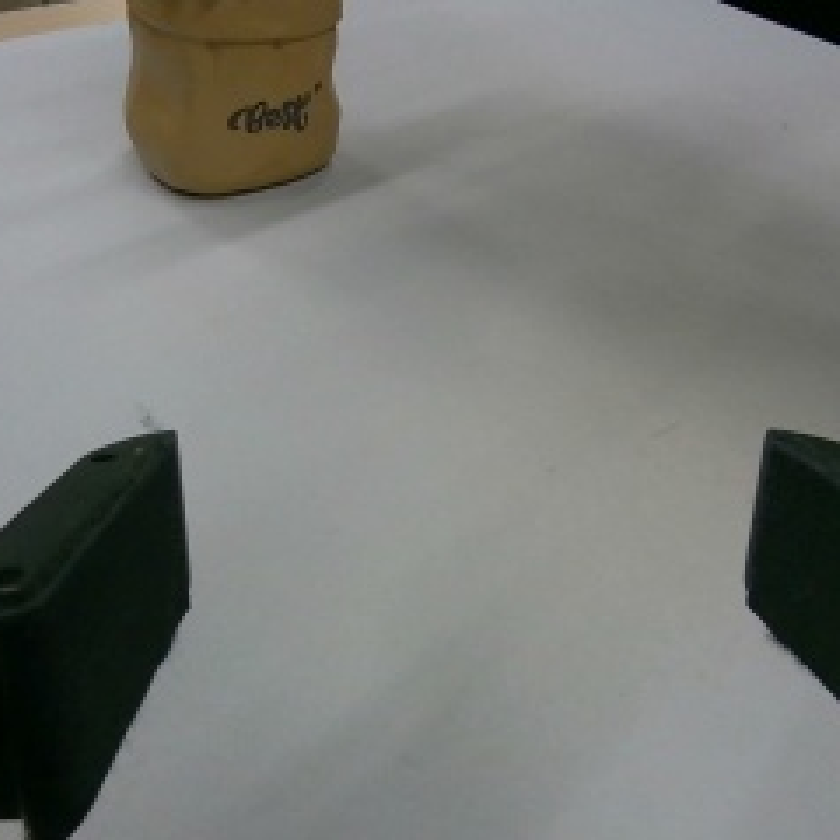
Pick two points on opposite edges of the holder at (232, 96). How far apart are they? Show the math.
Actual size ≈ 7.9 cm
Edges: (127, 98), (337, 98)
Apparent size = 337 − 127 = 210 px
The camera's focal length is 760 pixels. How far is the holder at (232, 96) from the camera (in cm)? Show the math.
Distance from the camera = focal length × actual size ÷ apparent size = 760 × 7.9 ÷ 210 = 28.6 cm
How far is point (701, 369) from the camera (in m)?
0.26
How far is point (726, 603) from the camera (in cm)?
19.3
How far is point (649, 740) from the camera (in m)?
0.17
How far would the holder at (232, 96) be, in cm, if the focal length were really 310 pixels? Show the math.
Distance from the camera = focal length × actual size ÷ apparent size = 310 × 7.9 ÷ 210 = 11.7 cm
